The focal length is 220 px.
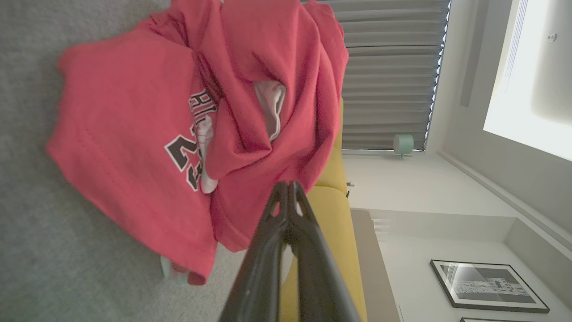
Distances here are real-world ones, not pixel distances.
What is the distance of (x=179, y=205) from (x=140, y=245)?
0.04 metres

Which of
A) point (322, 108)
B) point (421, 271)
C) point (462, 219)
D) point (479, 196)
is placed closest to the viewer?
point (322, 108)

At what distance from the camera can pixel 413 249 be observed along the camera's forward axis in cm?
189.4

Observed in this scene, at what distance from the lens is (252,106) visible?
0.407ft

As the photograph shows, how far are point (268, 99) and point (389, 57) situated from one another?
380.1cm

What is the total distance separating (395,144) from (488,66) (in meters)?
1.39

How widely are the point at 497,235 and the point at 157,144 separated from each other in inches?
107.78

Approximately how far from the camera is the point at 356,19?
307.0 centimetres

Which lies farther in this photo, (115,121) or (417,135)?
(417,135)

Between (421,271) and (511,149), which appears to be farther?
(511,149)

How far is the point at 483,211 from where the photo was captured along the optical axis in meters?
1.91

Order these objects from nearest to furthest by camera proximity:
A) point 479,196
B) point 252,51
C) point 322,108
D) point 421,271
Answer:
1. point 252,51
2. point 322,108
3. point 421,271
4. point 479,196

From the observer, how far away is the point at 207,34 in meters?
0.11

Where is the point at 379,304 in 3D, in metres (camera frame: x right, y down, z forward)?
(0.498, 0.717, 1.144)

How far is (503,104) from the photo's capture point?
2293mm

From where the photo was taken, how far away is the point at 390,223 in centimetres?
202.7

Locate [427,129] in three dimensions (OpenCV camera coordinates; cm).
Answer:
(227.0, -67.2, 345.4)

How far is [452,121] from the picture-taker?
3.27 meters

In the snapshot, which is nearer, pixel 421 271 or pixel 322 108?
pixel 322 108

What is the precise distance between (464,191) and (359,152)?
5.216 feet

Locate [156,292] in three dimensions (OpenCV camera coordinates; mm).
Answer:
(-88, 83, 145)

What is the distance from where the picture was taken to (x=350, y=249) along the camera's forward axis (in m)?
1.14

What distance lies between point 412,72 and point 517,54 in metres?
1.25
